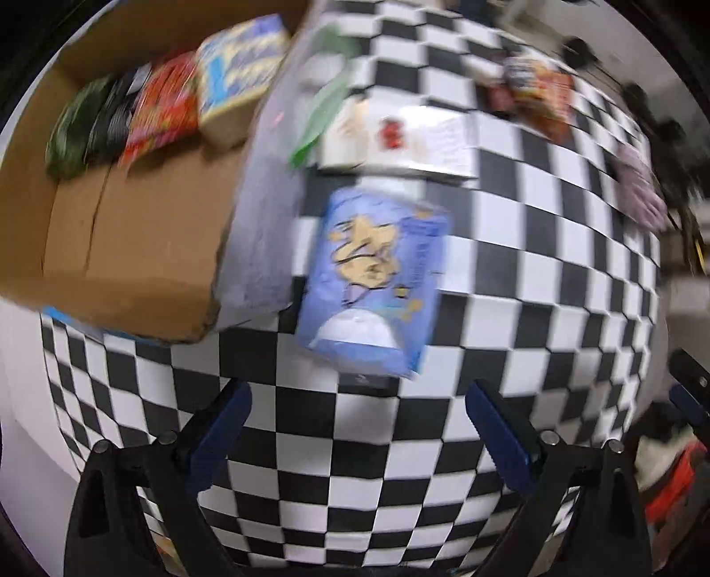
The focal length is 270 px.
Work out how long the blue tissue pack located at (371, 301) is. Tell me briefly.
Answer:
101 mm.
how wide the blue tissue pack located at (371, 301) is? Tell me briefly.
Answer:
71 mm wide.
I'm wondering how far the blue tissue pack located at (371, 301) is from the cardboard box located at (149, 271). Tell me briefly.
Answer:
That's roughly 163 mm.
